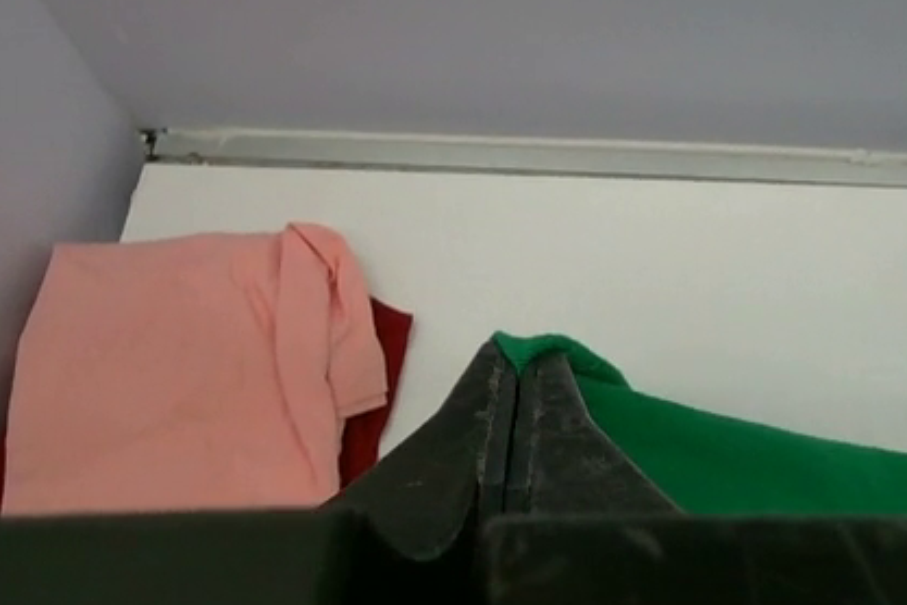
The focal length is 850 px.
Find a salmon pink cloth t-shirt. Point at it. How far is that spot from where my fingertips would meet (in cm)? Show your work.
Where the fingertips would meet: pixel (527, 357), depth ≈ 14.9 cm
Salmon pink cloth t-shirt: pixel (194, 371), depth ≈ 55.8 cm
Forward = object depth - fingertip depth = 55.8 - 14.9 = 40.9 cm
Right of the fingertips ≈ -23.5 cm
Down from the fingertips ≈ 5.4 cm
Straight-line distance = √(forward² + right² + down²) = √(40.9² + (-23.5)² + 5.4²) = 47.5 cm
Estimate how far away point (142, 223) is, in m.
0.672
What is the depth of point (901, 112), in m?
0.668
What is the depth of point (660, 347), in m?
0.621
